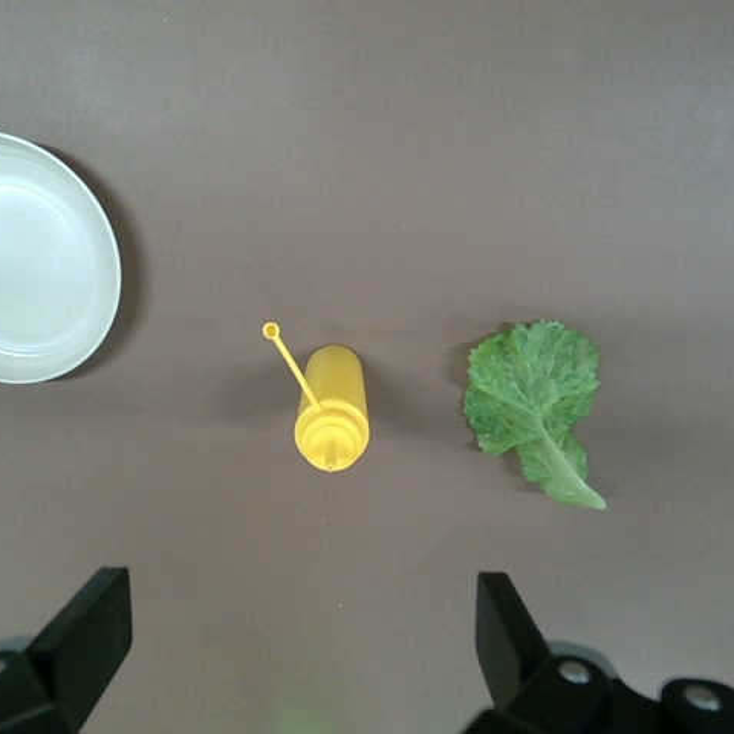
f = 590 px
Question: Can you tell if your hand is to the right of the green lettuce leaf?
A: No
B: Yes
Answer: A

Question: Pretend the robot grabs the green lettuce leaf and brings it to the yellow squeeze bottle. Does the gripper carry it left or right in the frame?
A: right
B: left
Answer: B

